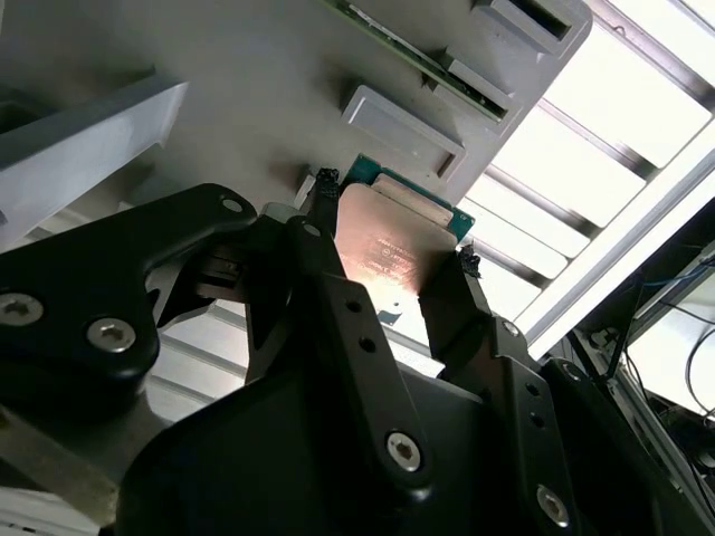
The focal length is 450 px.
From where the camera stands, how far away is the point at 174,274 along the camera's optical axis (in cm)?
9.3

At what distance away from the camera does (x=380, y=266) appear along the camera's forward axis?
15.3 centimetres

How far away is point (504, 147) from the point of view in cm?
21.9

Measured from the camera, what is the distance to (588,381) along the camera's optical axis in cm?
10.7

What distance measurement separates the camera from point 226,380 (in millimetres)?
309

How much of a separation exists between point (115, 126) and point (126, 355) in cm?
12.0

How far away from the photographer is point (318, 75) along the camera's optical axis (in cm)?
19.7

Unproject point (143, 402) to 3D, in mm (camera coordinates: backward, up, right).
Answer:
(-67, -21, -32)

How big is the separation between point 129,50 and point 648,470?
0.764 feet

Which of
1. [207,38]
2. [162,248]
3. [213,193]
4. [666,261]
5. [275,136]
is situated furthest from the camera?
[666,261]

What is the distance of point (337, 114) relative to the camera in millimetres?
206

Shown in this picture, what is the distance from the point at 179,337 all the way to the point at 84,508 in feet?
0.80

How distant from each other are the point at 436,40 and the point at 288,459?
0.597 ft

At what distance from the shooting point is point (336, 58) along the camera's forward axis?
0.19 m

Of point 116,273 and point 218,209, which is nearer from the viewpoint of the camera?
point 116,273

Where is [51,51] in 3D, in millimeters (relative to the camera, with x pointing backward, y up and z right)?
(-194, 95, -134)

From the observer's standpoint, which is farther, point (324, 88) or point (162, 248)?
point (324, 88)

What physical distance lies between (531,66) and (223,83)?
137mm

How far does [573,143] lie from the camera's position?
21.8cm

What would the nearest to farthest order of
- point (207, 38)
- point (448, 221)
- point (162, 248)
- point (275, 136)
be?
point (162, 248) → point (448, 221) → point (207, 38) → point (275, 136)

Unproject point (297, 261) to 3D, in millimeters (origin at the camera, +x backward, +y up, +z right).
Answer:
(-97, 1, -13)

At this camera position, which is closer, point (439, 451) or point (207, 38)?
point (439, 451)

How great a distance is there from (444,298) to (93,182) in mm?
131
